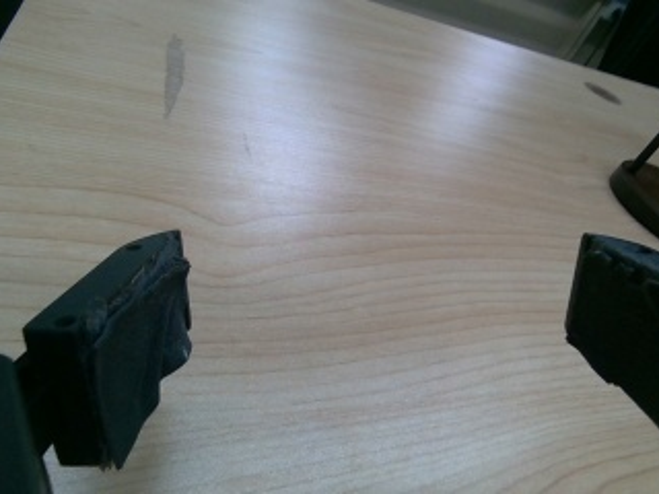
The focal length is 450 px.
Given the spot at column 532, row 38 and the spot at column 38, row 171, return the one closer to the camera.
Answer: spot at column 38, row 171
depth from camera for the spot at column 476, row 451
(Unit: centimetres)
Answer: 13.3
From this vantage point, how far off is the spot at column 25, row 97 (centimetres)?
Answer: 18.3
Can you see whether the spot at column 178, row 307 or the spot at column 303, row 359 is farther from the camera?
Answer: spot at column 303, row 359
